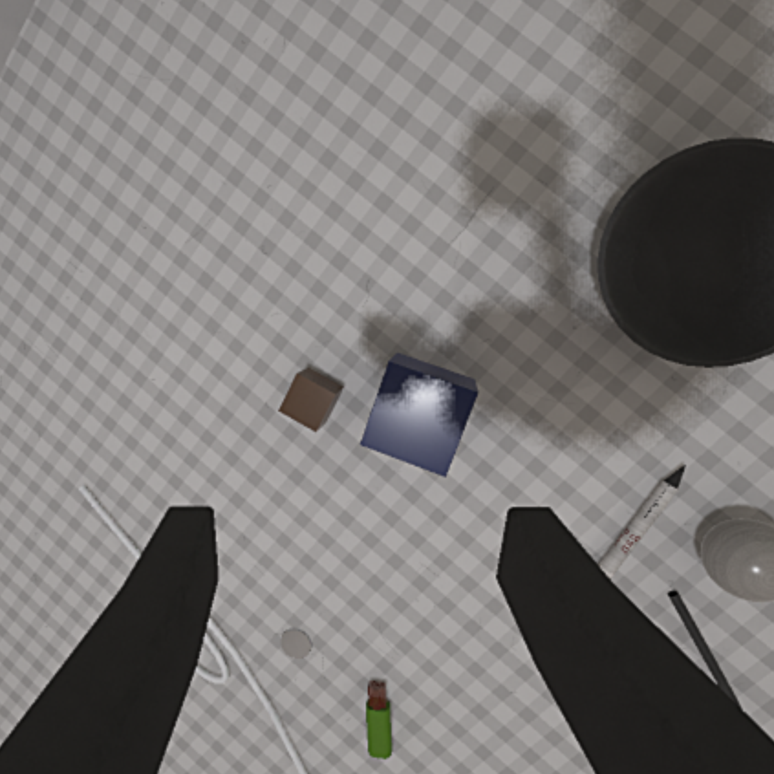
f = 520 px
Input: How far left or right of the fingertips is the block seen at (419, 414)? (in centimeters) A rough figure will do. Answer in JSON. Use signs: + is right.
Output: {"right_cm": 5}
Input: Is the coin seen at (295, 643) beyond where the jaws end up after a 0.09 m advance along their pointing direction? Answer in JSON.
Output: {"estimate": true}
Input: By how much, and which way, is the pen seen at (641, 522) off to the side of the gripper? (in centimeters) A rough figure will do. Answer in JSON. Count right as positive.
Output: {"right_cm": 18}
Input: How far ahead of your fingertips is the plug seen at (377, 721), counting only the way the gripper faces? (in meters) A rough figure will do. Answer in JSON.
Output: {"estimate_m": 0.15}
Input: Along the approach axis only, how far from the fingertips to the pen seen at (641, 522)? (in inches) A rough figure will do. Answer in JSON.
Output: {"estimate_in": 6}
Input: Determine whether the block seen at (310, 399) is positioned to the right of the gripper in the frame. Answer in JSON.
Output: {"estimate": false}
